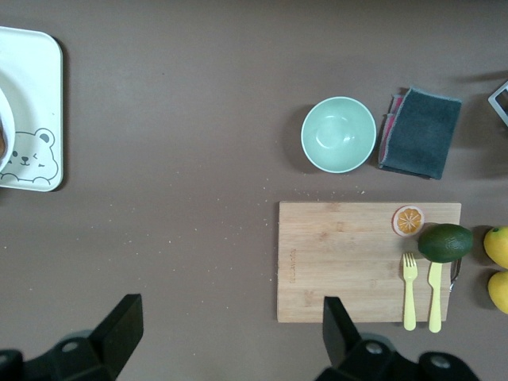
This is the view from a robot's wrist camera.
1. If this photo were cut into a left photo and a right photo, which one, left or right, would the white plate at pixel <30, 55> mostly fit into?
left
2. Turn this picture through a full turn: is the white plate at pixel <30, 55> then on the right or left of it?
left
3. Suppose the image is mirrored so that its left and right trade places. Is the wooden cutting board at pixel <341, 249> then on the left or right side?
left
